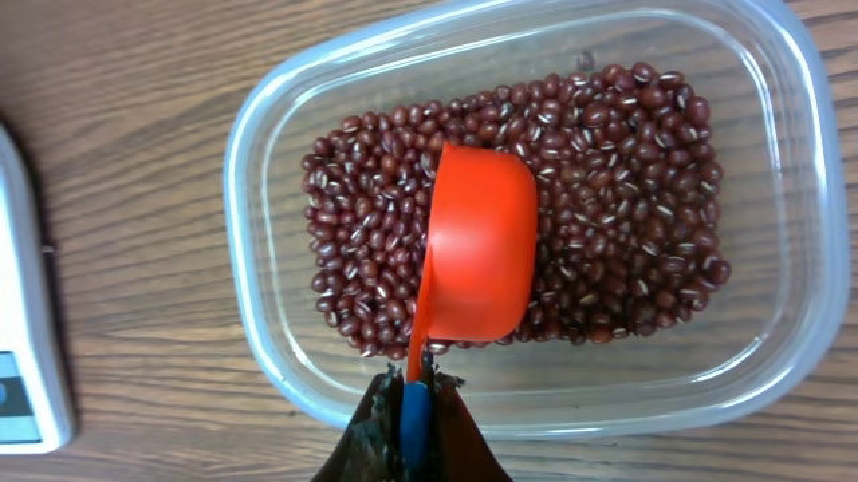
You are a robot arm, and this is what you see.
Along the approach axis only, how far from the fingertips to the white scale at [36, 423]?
In the gripper's forward direction, the gap from the tips to the white scale at [36, 423] measures 10.2 cm.
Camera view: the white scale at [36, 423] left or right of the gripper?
The side of the gripper that the white scale at [36, 423] is on is the left.
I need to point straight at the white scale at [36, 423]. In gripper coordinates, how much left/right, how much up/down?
To center the white scale at [36, 423] on the tool axis, the gripper moves 21.6 cm to the left and 12.2 cm down.
